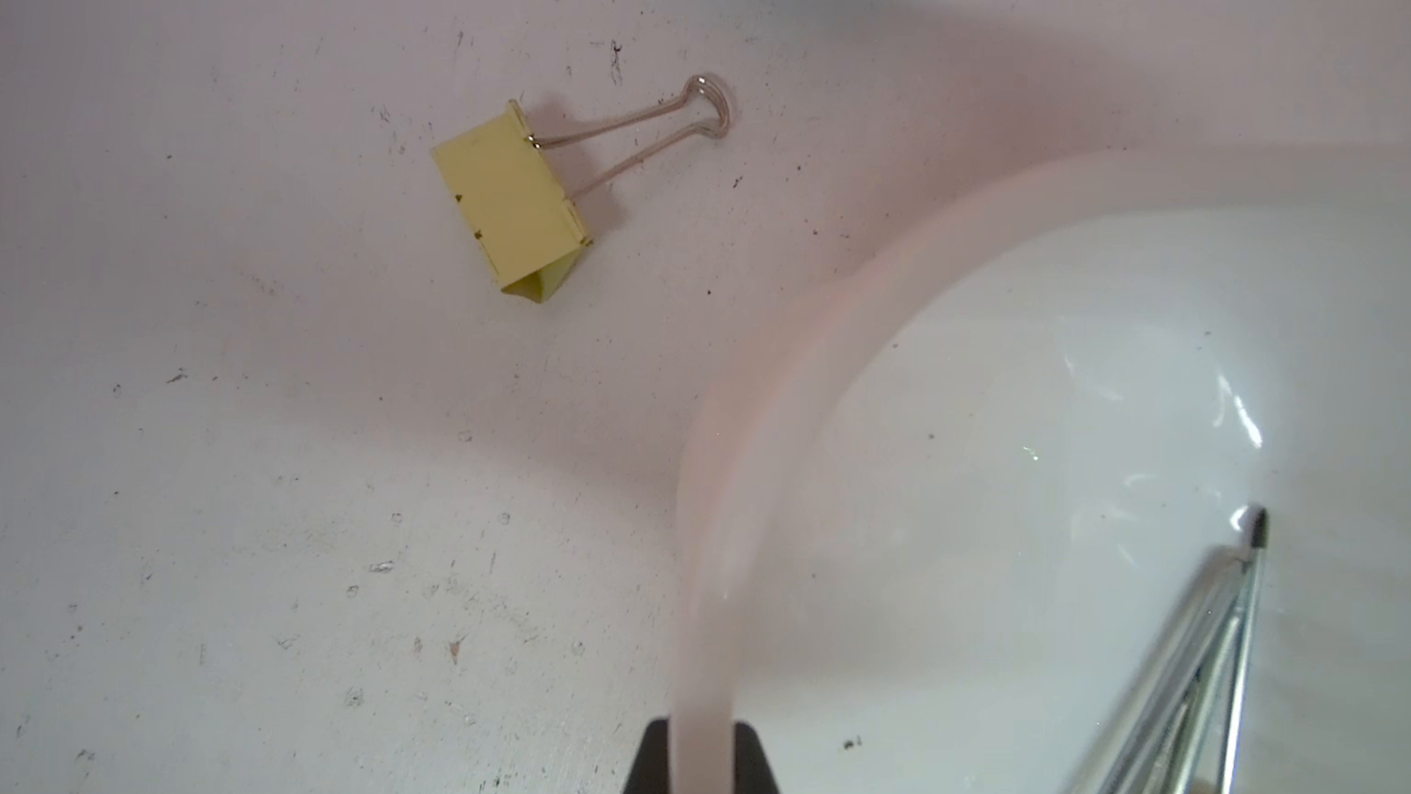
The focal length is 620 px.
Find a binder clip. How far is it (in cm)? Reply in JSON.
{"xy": [521, 214], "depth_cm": 19.3}
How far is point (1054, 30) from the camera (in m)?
0.220
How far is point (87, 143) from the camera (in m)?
0.229
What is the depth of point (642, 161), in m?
0.218
